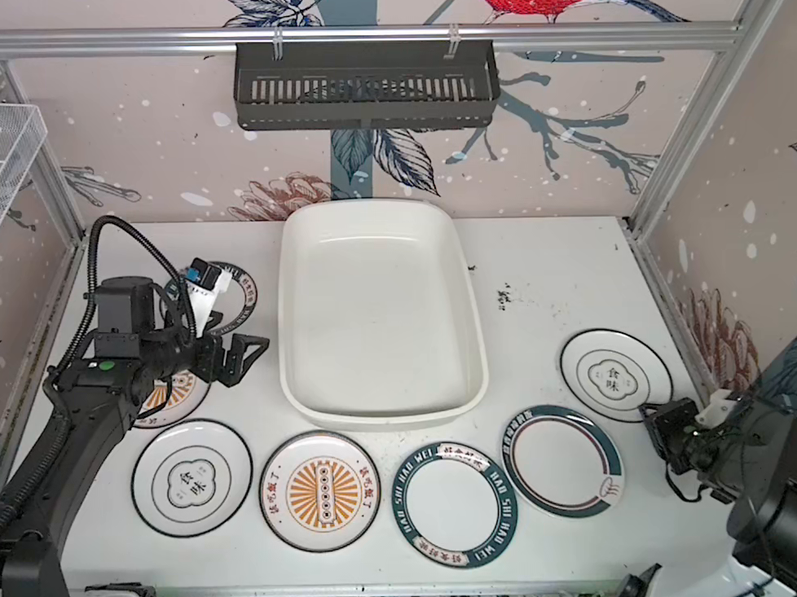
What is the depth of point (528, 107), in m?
1.077
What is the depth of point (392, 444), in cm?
93.1
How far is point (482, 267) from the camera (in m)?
1.164
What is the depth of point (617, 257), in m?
1.186
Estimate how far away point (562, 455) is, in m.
0.912
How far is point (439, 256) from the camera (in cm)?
115.8
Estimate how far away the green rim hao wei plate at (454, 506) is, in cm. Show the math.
Edges: (454, 441), (454, 570)
Real size: about 18.0 cm
Apparent size = 570 - 441 = 129 px
Focal length: about 590 px
Depth = focal length * real size / apparent size = 590 * 18.0 / 129 = 82.3 cm
